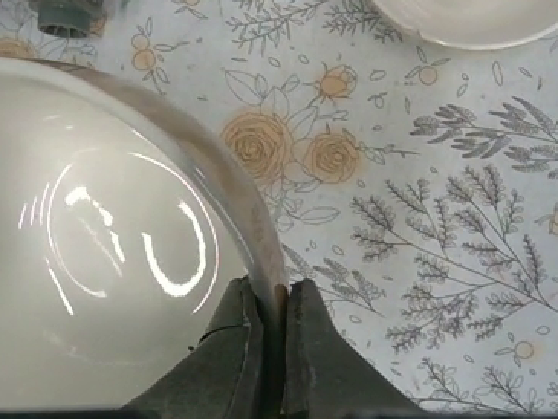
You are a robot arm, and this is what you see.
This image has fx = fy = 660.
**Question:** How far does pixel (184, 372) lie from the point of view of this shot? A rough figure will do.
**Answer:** 9 centimetres

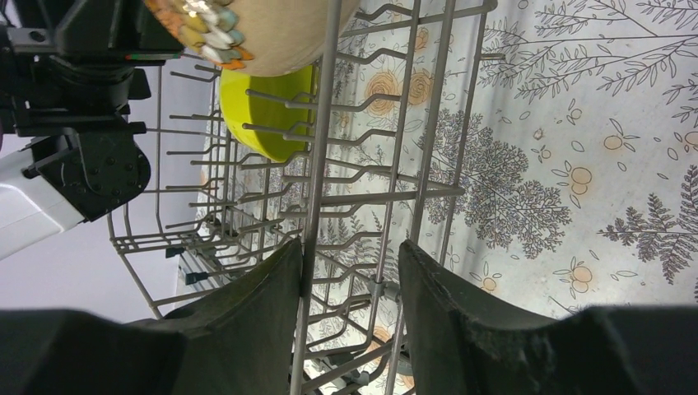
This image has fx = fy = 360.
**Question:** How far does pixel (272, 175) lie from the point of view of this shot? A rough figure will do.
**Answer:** 47 centimetres

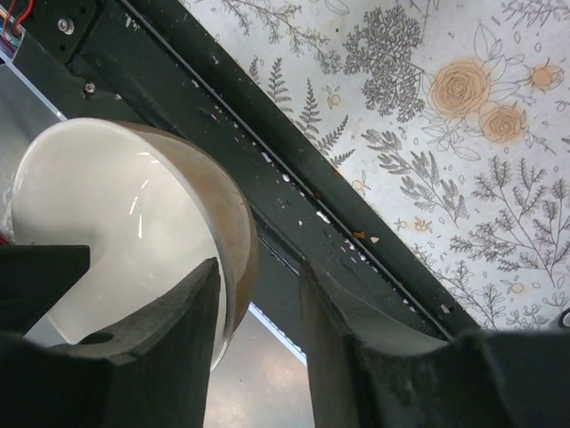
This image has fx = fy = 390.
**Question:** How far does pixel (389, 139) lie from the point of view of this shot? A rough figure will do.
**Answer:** 32 centimetres

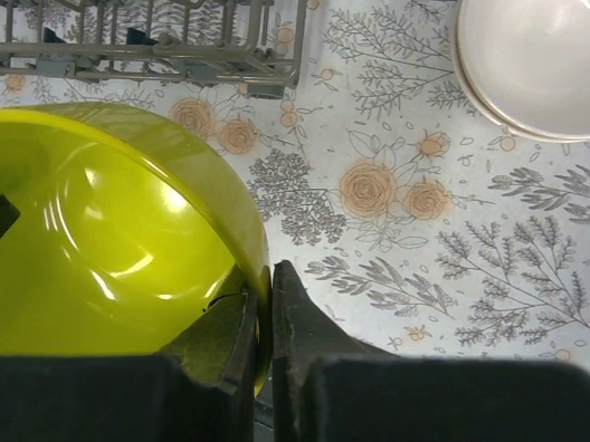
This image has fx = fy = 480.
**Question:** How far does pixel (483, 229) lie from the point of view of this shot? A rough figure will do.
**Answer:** 34 centimetres

